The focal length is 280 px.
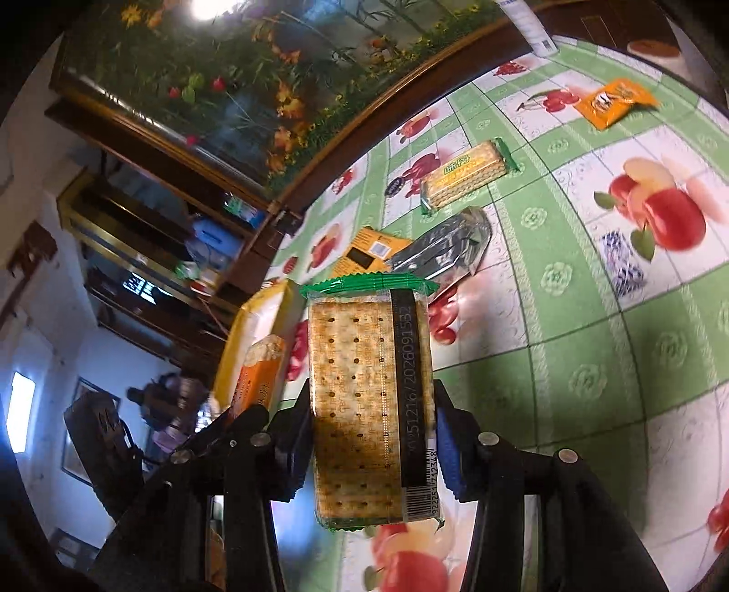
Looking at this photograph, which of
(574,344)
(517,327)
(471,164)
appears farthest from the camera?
(471,164)

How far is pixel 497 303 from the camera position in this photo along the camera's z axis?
174mm

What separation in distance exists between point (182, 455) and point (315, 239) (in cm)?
48.6

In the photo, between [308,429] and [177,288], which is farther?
[177,288]

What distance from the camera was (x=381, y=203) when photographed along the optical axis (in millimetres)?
372

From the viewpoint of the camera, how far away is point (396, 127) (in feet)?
3.296

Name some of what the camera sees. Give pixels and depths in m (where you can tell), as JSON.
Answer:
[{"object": "box", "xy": [269, 310]}, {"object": "orange pack", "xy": [260, 374]}, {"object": "green-edged cracker pack", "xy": [369, 401], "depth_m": 0.098}]

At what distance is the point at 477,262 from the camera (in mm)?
194

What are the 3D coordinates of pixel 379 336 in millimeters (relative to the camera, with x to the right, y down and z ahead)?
(3, 8, 105)

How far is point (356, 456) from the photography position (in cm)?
9.2

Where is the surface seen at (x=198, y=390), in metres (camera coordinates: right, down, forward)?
(-2.147, 0.950, 2.910)

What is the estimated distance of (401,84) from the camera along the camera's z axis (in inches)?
32.89

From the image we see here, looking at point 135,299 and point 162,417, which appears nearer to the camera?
point 162,417

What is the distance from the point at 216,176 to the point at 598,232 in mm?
1628

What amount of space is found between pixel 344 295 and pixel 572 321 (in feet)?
0.414

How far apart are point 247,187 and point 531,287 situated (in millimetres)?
1580

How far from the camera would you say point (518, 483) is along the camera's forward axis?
0.182 feet

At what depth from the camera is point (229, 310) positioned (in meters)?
2.203
